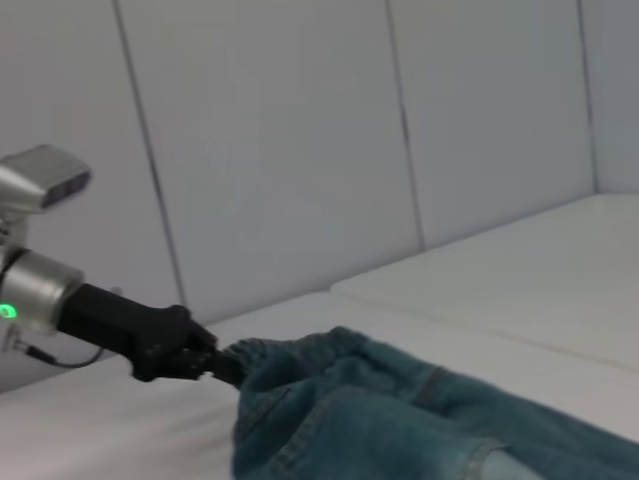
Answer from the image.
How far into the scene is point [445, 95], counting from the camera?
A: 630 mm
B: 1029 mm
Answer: B
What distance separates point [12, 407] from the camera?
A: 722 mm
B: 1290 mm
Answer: A
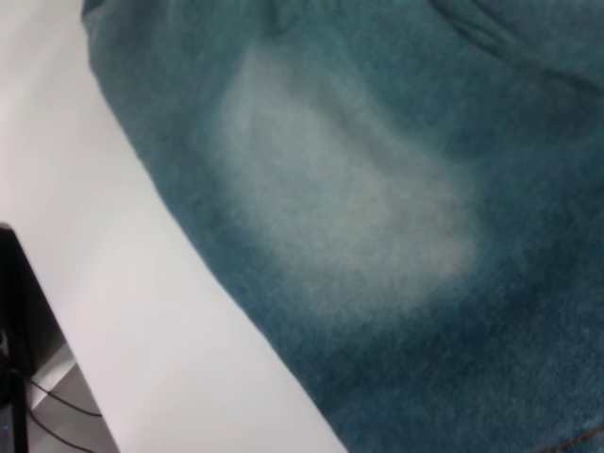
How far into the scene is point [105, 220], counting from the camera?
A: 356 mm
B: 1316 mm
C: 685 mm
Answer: A
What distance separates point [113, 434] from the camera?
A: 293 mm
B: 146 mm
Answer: A
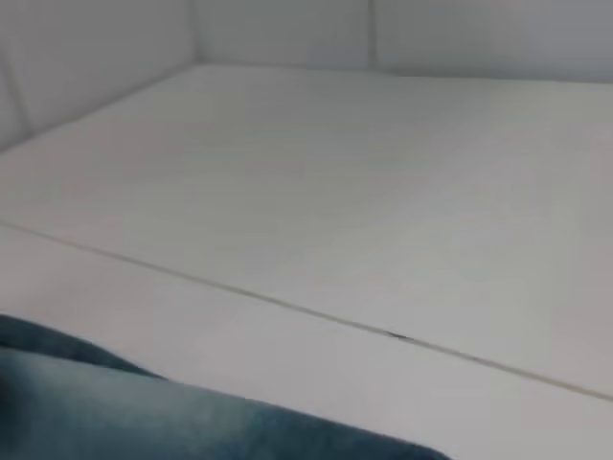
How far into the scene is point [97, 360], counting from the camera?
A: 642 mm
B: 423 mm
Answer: B
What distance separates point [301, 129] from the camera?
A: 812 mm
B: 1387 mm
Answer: A
